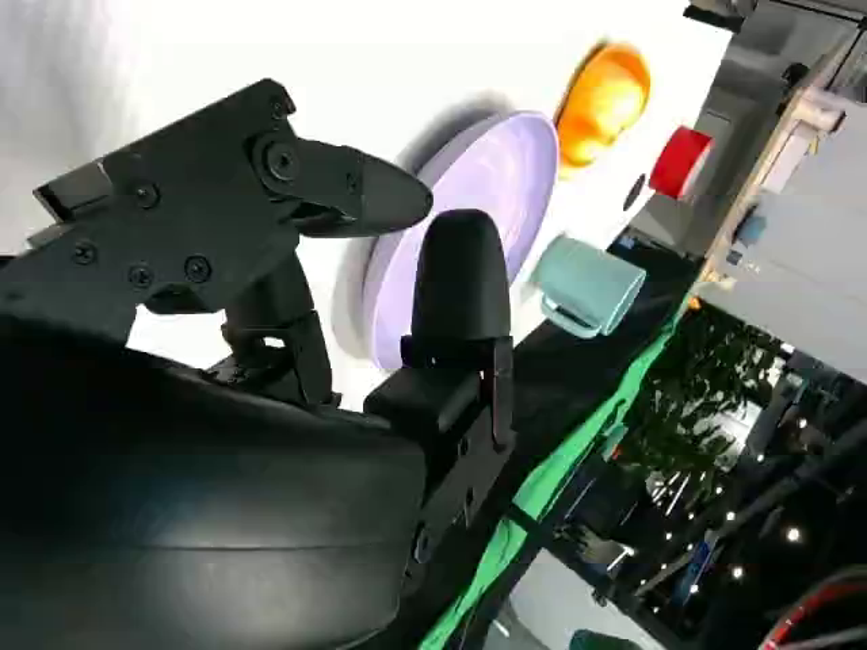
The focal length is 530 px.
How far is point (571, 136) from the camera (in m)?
0.409
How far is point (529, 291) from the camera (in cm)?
58.3
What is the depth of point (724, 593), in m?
4.619
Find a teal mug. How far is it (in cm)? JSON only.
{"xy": [585, 285], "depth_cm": 54.0}
